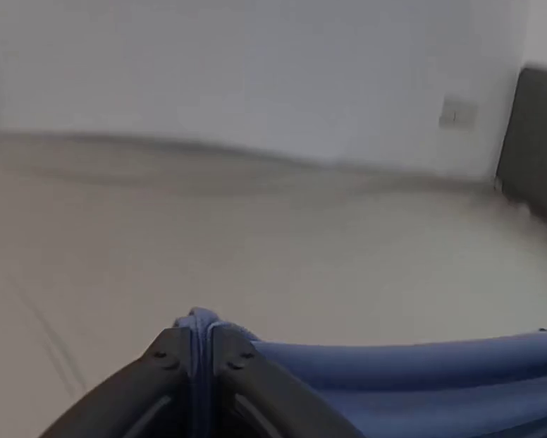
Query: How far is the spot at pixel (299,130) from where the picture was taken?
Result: 138.1 centimeters.
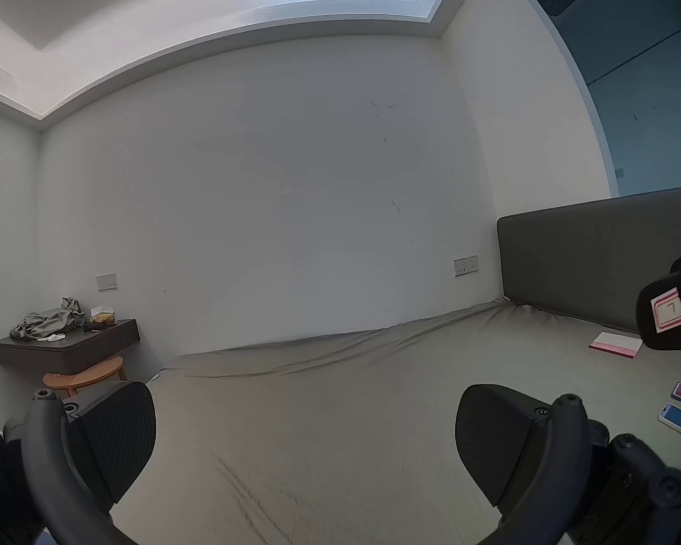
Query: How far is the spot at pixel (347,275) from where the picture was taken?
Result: 144.6 centimeters.
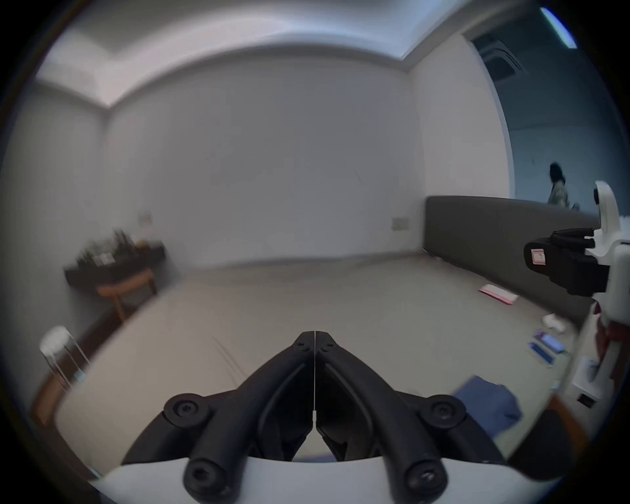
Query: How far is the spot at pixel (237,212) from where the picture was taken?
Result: 127.2 centimeters.
